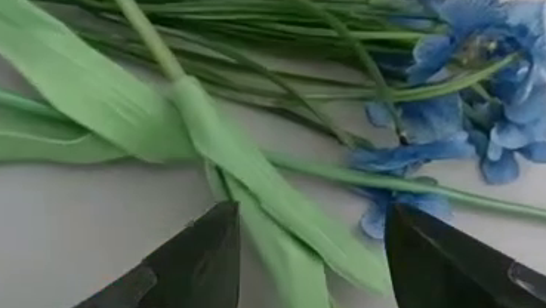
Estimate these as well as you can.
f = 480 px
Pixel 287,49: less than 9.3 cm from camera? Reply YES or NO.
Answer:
NO
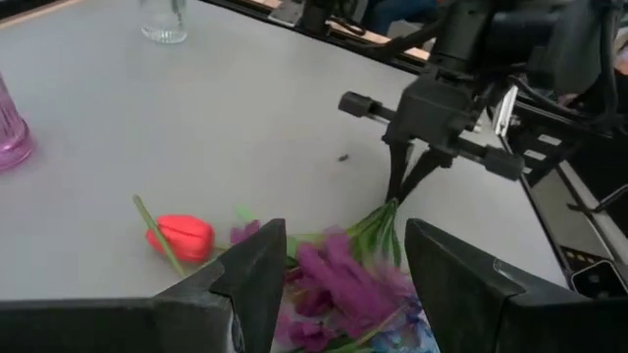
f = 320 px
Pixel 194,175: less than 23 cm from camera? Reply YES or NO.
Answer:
NO
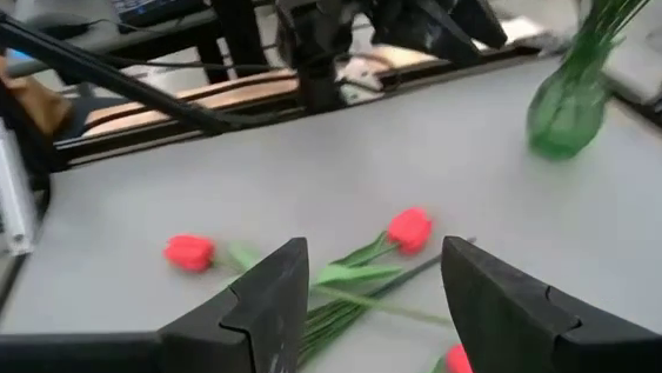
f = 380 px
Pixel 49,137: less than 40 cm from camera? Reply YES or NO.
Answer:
NO
